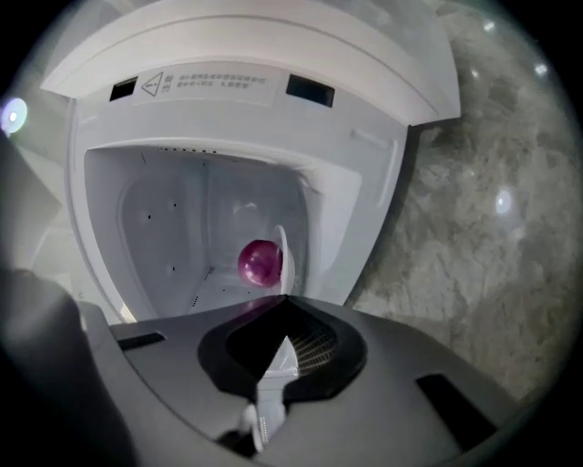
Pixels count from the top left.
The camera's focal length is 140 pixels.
If you measured from the camera, would the spot at [295, 347] or the spot at [239, 220] be closer?
the spot at [295, 347]

From the camera's point of view, is the spot at [226, 331] more than 90 millimeters away? Yes or no?
no

Between the spot at [389, 151] and the spot at [359, 258], how far is it?
about 71 millimeters

